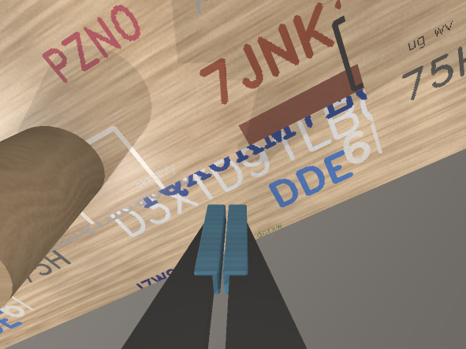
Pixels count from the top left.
Estimate the distance from the fingertips to point (77, 313).
4.9 inches

L/R offset to the cylinder from the tips?
left by 2.0 inches

Shift the hand to face point (376, 155): how much over and up or down?
right by 2.5 inches / up by 0.4 inches

The distance from the gripper fingertips to point (58, 320) is what?
5.4 inches

From the fingertips, how far forward (along the gripper axis) is point (376, 155)?
1.1 inches

